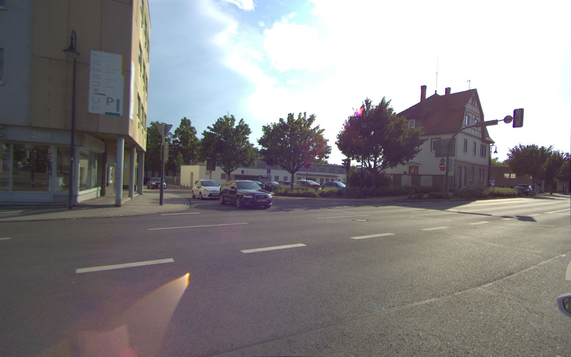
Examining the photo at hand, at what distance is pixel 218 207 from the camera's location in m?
14.1

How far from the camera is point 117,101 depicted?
494 inches

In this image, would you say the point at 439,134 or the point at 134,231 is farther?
the point at 439,134

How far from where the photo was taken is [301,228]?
8.67 meters

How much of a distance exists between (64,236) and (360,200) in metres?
17.8

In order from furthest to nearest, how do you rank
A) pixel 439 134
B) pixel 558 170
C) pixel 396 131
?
pixel 558 170
pixel 439 134
pixel 396 131

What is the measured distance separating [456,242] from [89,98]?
14.1 m

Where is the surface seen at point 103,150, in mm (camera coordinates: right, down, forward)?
(-10948, -1725, 17421)

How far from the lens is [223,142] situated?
36662mm

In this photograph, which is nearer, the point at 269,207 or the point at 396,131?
the point at 269,207

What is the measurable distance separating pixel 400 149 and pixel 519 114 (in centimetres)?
878

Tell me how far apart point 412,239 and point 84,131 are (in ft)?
46.6

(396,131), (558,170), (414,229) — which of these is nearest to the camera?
(414,229)

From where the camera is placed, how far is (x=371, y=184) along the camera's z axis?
2681cm

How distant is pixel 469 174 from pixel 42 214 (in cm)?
4050

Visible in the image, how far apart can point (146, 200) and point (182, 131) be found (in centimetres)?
6238

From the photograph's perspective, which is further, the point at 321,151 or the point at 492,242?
the point at 321,151

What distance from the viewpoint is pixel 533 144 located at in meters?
42.5

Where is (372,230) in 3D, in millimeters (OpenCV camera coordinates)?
(2457, 1384, 8515)

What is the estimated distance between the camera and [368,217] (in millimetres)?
11623

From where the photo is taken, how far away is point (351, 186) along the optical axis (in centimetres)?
2765

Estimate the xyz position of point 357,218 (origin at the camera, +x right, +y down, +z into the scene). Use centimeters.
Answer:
(264, 138, 1117)

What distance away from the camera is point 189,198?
65.6 ft
